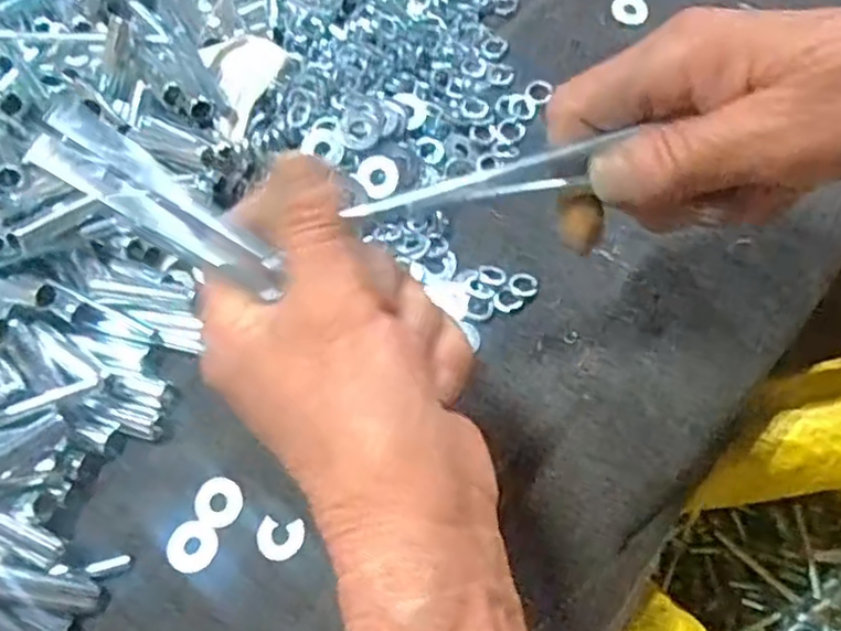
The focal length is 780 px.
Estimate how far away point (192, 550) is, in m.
0.301
